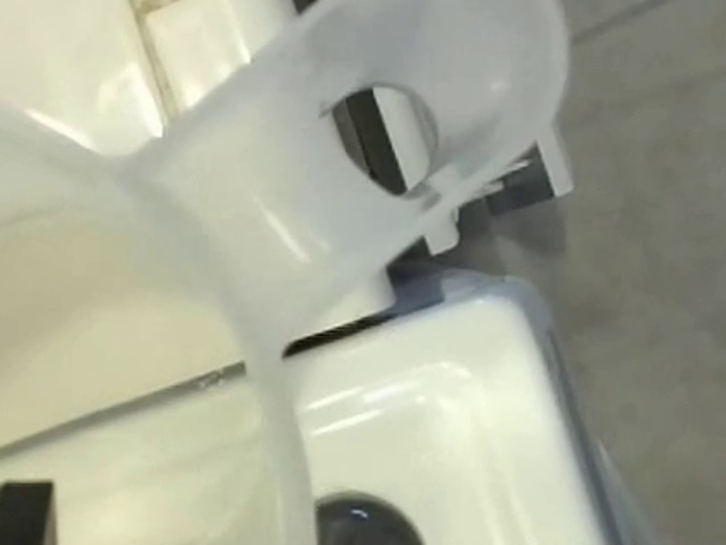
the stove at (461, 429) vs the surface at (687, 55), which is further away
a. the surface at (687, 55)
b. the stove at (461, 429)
a
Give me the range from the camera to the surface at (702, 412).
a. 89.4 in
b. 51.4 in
b
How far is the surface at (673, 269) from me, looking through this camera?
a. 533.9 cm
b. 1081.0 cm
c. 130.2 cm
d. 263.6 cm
c
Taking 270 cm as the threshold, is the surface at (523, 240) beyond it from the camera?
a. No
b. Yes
a
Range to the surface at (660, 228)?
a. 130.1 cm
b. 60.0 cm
a
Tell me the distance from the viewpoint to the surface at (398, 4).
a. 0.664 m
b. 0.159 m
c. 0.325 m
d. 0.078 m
b
